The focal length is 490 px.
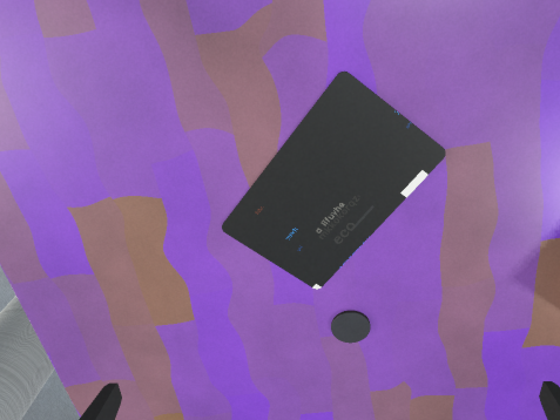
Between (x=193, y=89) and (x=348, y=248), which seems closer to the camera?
(x=193, y=89)

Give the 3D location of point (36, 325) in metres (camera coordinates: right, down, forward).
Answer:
(-0.119, 0.057, 0.250)

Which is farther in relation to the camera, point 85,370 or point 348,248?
point 85,370

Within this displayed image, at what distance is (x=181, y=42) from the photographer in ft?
0.59

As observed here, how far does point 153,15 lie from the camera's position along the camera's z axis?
0.18 metres

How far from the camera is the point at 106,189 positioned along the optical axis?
21.1 centimetres

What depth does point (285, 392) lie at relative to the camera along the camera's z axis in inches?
10.16

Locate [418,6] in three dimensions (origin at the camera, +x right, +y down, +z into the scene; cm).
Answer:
(4.8, -7.1, 16.7)

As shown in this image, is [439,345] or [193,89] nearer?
[193,89]

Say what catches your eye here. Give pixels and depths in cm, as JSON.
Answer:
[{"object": "coin", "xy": [350, 326], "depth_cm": 23.2}, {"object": "card", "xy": [332, 182], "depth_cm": 19.9}]

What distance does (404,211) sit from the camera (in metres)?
0.20

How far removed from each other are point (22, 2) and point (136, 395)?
19.4cm

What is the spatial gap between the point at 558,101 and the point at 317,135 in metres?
0.09

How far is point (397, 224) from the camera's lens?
0.21 metres

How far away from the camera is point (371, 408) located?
25.9 centimetres

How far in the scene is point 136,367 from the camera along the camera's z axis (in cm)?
25.8

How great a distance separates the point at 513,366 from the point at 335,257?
0.366 ft
